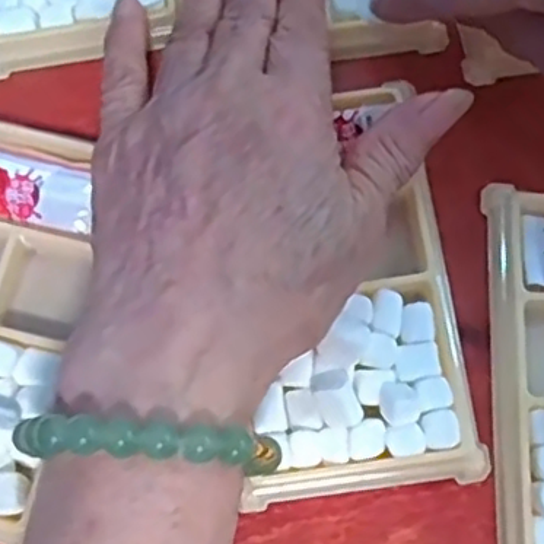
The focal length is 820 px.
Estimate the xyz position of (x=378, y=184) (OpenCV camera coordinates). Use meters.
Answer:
(0.032, -0.026, 0.251)

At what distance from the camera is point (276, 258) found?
223mm

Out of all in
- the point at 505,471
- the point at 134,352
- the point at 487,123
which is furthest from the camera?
the point at 487,123

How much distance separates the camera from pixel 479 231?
0.281 meters

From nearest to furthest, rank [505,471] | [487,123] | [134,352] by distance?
[134,352] → [505,471] → [487,123]

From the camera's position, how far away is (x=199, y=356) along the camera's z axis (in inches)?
8.23

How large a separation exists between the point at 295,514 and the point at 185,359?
7.6 centimetres

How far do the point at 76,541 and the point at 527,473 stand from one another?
134 millimetres

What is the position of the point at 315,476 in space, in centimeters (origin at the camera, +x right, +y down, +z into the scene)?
(1.3, 6.3, 25.1)

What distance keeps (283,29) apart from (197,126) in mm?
53

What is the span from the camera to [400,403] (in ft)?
0.821

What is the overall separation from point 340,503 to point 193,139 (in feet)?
0.393

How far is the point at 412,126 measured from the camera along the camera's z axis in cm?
25.7

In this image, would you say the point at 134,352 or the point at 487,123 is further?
the point at 487,123

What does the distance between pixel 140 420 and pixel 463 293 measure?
0.405ft

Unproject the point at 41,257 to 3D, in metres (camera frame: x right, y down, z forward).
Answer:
(-0.078, -0.005, 0.280)

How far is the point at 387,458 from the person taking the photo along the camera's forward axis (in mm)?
248

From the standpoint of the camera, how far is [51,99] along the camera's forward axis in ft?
0.974

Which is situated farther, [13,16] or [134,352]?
[13,16]

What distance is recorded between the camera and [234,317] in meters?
0.215

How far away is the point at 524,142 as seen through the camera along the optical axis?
29.3cm

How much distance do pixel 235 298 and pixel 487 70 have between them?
0.143 metres

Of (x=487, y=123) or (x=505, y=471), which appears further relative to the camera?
(x=487, y=123)
